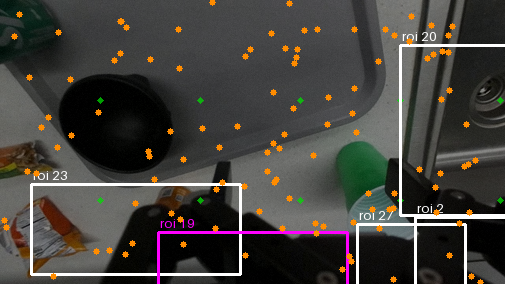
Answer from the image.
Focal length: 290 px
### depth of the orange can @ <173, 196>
about 41.6 centimetres

